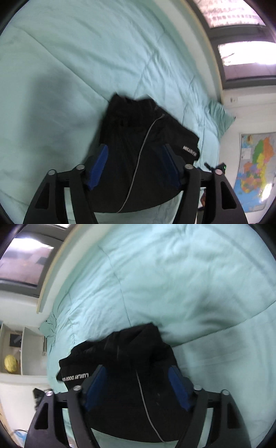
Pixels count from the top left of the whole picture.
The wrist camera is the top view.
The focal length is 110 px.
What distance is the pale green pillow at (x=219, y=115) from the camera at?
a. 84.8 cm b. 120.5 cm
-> a
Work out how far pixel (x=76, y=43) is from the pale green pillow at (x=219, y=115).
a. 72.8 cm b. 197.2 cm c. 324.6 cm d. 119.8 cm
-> d
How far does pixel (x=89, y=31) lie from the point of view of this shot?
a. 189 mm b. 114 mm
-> a
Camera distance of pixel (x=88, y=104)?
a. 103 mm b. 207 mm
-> b
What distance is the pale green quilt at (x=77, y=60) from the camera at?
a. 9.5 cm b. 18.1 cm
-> b
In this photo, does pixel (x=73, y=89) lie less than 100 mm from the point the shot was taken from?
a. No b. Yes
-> a
